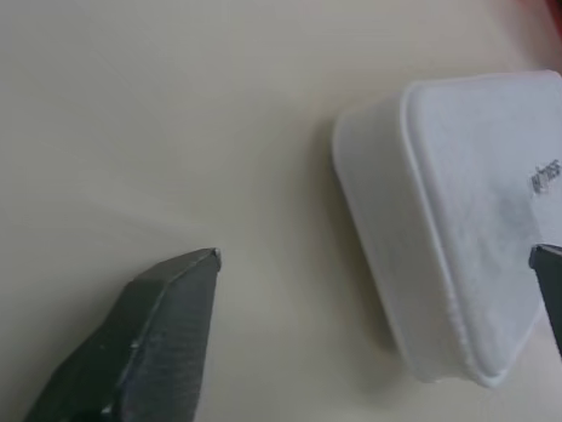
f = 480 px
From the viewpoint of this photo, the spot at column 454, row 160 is 11 centimetres away.
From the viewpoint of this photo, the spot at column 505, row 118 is 15 centimetres away.
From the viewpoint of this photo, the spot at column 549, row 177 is 17 centimetres away.
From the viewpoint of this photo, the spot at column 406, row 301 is 12 centimetres away.
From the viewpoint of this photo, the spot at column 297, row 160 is 13 centimetres away.
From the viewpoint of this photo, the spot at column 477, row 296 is 11 centimetres away.
